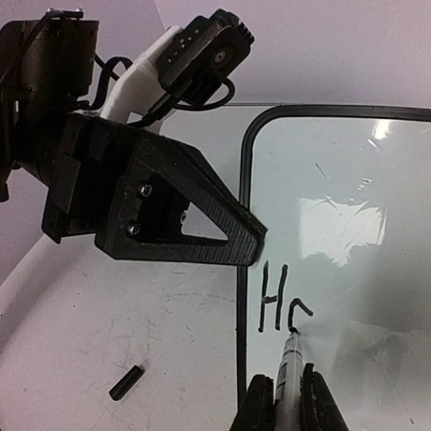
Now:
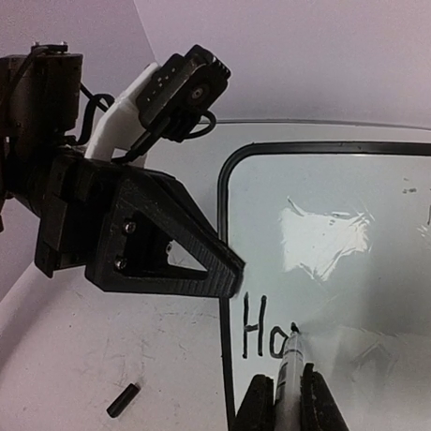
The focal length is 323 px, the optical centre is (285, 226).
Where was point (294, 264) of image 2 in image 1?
[318, 232]
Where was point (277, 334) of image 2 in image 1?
[297, 307]
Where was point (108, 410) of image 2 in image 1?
[110, 393]
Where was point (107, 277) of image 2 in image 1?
[118, 244]
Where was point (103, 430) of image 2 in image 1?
[105, 413]
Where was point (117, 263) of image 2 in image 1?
[130, 229]
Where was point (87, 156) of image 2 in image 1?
[103, 116]
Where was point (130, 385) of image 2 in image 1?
[134, 367]
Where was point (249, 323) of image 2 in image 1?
[268, 294]
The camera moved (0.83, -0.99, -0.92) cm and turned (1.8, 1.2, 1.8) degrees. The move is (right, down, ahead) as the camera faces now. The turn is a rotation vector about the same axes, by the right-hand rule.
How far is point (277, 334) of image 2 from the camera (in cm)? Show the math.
Match in image 1: (297, 307)
Lens distortion: too large to triangulate
Depth ≈ 15.7 cm
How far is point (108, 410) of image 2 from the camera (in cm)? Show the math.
Match in image 1: (110, 393)
Lens distortion: too large to triangulate
Depth ≈ 25.1 cm
